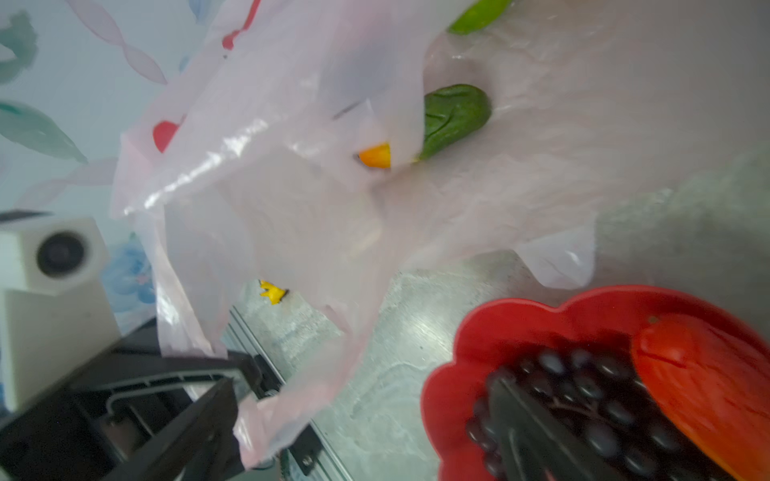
fingertip-to-plastic bag near (627, 89) lateral offset: 7.1 inches to the right.
left or right from the fingertips to the green round fruit near (479, 19): Right.
left/right shift for the red plate near (602, 316): 6.2 inches to the right.
Up/down to aim the gripper at the green round fruit near (479, 19) (camera frame): Up.
remaining fingertip advance to the red plate near (602, 316): 2.9 inches.
TCP to the green round fruit near (479, 19) along tool axis: 8.3 inches.
the plastic bag near (627, 89) height off gripper centerline, wrist view: 3.6 inches up.
